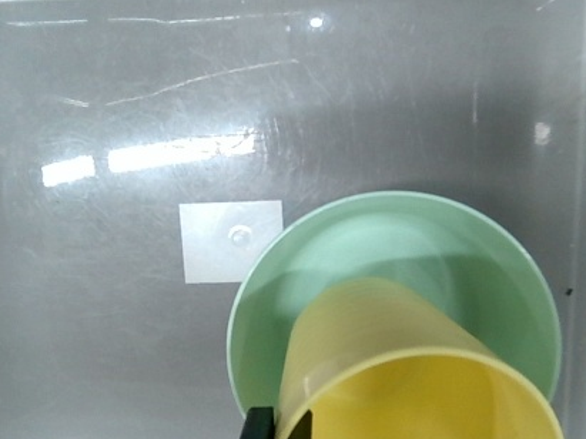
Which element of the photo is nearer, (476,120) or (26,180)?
(476,120)

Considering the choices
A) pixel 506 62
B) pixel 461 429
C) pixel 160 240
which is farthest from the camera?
pixel 160 240

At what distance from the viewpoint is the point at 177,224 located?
0.801 ft

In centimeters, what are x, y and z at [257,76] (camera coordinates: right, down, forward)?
(-1.5, -5.9, 23.2)

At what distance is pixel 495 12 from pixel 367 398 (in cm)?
16.5

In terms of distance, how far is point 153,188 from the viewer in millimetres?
243

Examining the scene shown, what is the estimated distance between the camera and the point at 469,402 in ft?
0.620

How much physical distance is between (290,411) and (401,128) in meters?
0.134

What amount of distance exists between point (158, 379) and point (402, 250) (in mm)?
127

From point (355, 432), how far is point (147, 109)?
0.520ft

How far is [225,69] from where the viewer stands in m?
0.233

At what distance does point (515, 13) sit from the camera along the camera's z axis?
0.219m

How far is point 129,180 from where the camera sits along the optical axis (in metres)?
0.243

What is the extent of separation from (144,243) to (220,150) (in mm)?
54

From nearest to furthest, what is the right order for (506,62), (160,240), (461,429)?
(461,429) < (506,62) < (160,240)

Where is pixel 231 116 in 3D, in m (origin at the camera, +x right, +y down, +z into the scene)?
(-0.026, -0.043, 0.235)

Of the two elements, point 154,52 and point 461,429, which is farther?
point 154,52

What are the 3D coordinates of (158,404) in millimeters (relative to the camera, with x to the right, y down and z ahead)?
(-63, 87, 257)

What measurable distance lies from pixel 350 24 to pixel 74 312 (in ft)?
0.574

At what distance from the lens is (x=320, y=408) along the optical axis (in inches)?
8.77

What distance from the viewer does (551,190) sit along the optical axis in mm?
227

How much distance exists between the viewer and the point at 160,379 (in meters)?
0.255

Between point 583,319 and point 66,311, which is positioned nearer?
point 583,319
